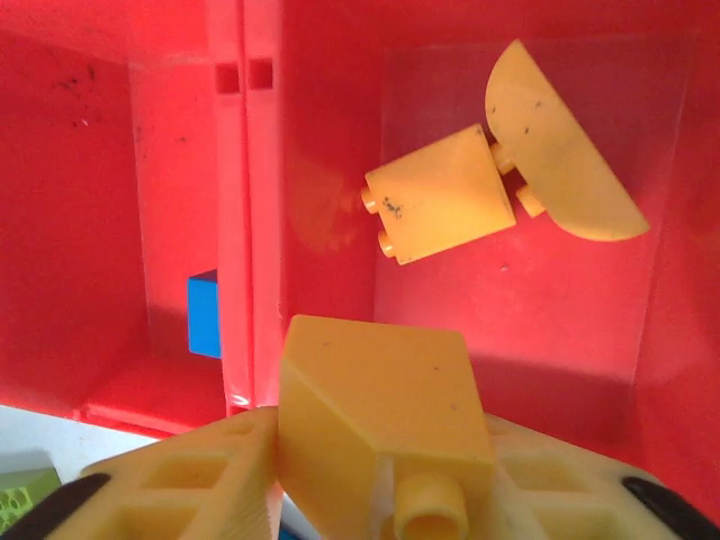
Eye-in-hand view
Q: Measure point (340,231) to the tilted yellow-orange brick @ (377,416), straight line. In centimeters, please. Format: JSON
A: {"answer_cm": 8.2}
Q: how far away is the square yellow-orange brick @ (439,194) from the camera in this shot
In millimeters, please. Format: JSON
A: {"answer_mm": 134}
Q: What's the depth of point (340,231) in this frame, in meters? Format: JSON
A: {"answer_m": 0.141}
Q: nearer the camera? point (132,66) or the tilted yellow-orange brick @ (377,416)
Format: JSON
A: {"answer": "tilted yellow-orange brick @ (377,416)"}
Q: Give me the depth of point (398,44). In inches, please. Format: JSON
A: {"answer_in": 6.0}
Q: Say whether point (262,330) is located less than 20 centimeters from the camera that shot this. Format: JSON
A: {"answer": true}
